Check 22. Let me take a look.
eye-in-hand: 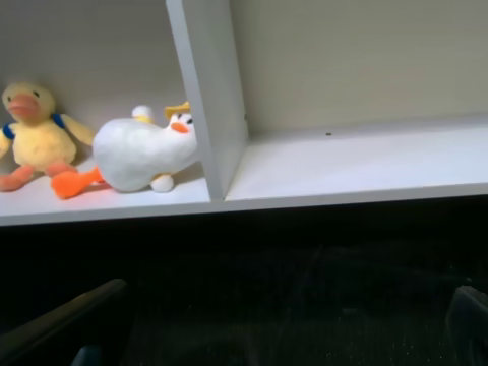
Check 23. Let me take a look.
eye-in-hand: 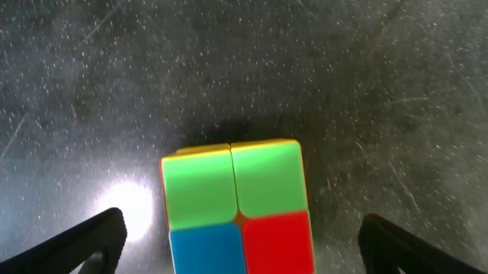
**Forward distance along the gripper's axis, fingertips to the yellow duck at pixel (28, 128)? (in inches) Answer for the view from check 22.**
12 inches.

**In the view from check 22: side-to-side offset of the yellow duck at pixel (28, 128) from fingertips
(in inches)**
Left 13 inches.

